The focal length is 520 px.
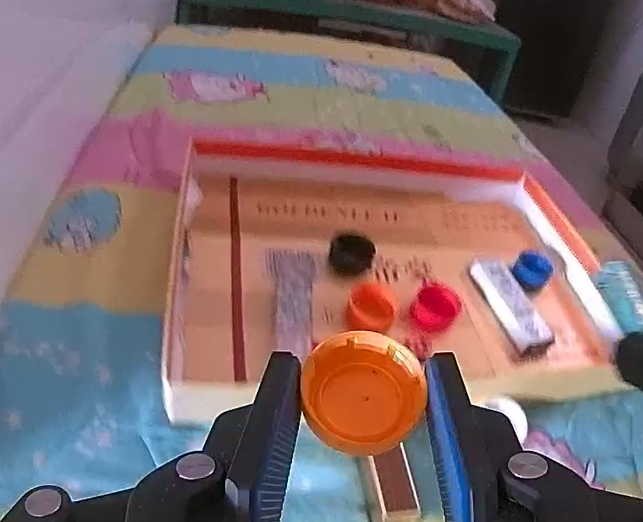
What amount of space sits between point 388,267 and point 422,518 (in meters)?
0.177

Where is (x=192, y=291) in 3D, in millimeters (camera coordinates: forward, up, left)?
(303, -19, 78)

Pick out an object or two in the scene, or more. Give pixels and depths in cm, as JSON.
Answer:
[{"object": "brown matchbox-like box", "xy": [395, 485], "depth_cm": 21.5}, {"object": "striped flat packet", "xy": [293, 293], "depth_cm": 29.0}, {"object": "red cap", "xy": [437, 307], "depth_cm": 32.6}, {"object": "orange cap", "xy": [372, 307], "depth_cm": 31.6}, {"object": "shallow orange-rimmed tray", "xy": [209, 163], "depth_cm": 40.1}, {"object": "orange lid", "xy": [364, 401], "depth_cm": 11.9}]

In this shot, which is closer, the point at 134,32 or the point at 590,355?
the point at 590,355

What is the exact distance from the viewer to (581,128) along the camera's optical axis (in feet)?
7.595

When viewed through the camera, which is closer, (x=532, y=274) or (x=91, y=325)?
(x=91, y=325)

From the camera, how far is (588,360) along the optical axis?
315 millimetres

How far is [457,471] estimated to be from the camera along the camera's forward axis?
0.076m

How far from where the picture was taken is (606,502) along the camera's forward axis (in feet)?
0.212

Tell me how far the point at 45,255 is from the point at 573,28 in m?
2.388

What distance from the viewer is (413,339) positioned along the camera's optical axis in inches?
12.14

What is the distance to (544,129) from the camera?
2.195 metres

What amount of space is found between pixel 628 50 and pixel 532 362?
238.8 centimetres

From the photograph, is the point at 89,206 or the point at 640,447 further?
the point at 89,206

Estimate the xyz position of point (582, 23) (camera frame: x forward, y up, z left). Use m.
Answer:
(1.974, 1.093, -1.186)

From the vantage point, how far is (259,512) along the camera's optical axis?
0.235 feet

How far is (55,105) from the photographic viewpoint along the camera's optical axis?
0.339 meters

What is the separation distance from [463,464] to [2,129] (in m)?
0.291
